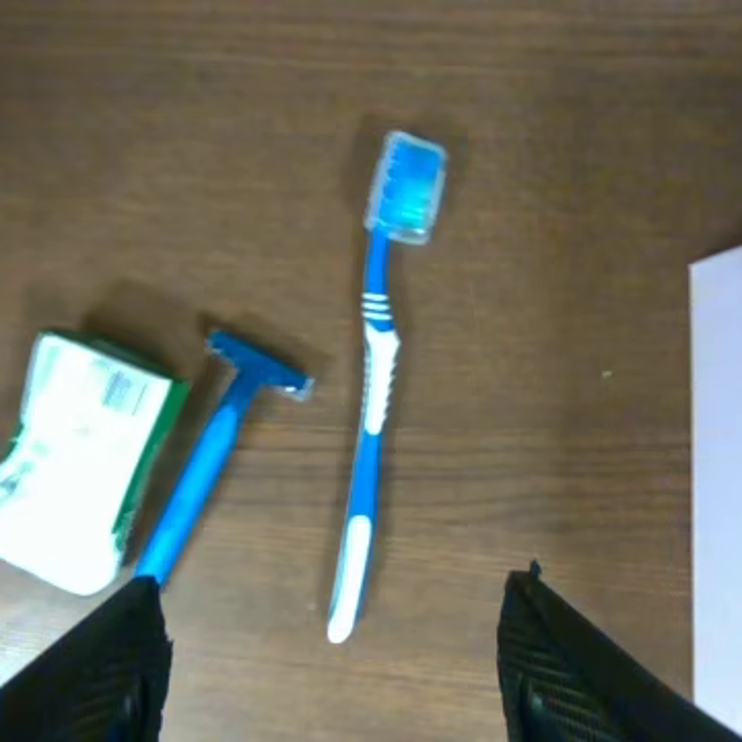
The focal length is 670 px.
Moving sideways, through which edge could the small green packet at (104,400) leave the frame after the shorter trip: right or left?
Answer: left
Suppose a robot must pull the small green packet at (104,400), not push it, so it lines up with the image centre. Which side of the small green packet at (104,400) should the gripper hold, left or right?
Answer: right
